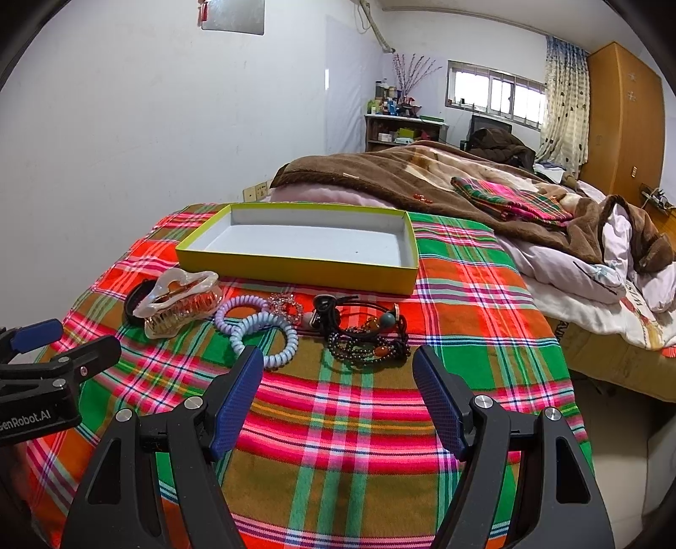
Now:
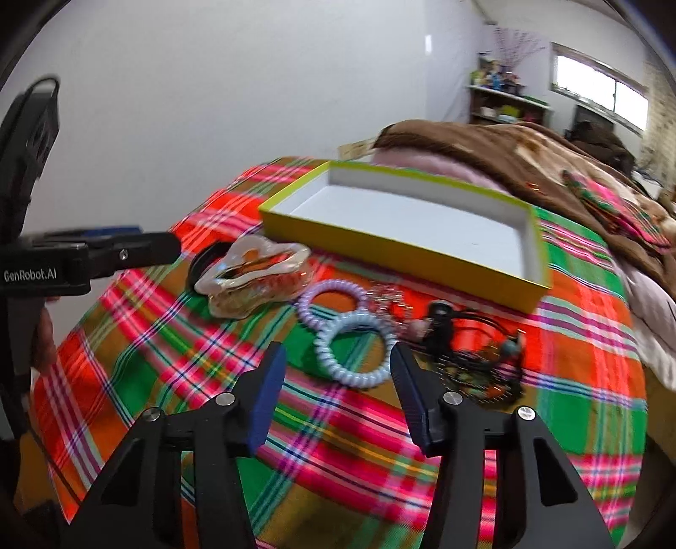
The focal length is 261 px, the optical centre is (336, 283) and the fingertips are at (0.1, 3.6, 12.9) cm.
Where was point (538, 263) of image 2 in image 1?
[411, 255]
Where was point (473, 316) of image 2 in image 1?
[356, 302]
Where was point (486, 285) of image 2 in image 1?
[366, 279]
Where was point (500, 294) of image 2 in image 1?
[380, 284]
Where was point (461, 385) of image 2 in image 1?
[352, 352]
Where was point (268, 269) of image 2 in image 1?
[188, 291]
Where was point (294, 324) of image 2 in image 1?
[214, 333]
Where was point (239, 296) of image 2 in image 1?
[168, 318]
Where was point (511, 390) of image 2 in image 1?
[396, 349]
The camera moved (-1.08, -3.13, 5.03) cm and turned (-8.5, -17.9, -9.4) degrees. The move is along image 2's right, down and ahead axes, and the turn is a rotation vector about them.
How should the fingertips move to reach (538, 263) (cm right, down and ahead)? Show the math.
In image 1: (411, 255)
Lens distortion: too large to triangulate
Depth ~ 18.4 cm
Right of the camera ~ 18.4 cm
Down from the camera ~ -1.8 cm
Offset = (right, down, depth) - fingertips = (18.4, -1.8, 18.4) - (0.1, 3.6, 12.9) = (18.3, -5.4, 5.5) cm
Between the fingers? no
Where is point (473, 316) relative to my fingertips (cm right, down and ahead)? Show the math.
In image 1: (356, 302)
Lens distortion: too large to triangulate
Depth ~ 16.2 cm
Right of the camera ~ 9.6 cm
Down from the camera ~ 2.3 cm
Offset = (right, down, depth) - fingertips = (9.6, 2.3, 16.2) - (0.1, 3.6, 12.9) = (9.5, -1.3, 3.3) cm
Between the fingers? no
